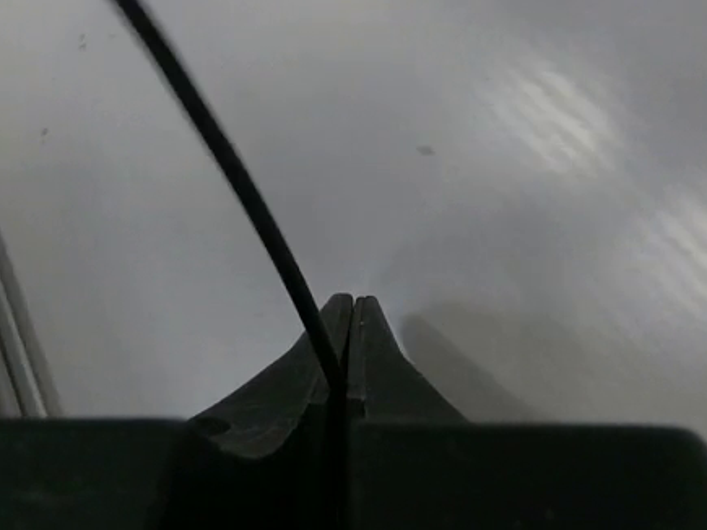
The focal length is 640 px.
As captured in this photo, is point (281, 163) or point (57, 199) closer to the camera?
point (281, 163)

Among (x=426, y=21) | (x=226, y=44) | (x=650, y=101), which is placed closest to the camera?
(x=650, y=101)

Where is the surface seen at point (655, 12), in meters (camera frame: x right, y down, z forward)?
(0.067, -0.056, 0.135)

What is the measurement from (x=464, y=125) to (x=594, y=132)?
33 millimetres

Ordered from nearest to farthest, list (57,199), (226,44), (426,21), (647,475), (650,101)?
(647,475) < (650,101) < (426,21) < (226,44) < (57,199)

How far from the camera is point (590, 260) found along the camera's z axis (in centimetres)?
13.6

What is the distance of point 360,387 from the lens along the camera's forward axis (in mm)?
91

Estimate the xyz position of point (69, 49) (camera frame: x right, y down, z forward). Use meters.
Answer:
(-0.121, -0.092, 0.270)

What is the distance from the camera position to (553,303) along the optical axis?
0.14 metres

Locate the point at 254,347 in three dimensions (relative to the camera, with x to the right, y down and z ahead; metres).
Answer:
(-0.028, 0.023, 0.187)

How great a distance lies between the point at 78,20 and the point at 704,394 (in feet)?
0.89

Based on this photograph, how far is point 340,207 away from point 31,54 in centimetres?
19.8

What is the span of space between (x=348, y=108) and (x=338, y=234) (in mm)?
37

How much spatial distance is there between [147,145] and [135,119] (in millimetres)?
14

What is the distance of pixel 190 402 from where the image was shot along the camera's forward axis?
0.20 m

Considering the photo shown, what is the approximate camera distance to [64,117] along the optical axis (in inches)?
10.38

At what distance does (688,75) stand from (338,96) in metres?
0.09

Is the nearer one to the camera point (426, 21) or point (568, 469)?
point (568, 469)

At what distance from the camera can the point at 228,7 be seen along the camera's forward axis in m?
0.22

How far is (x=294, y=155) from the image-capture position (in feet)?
0.62

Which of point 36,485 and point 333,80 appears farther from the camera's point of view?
point 333,80

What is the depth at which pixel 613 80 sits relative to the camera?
13.9 cm

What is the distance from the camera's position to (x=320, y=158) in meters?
0.18
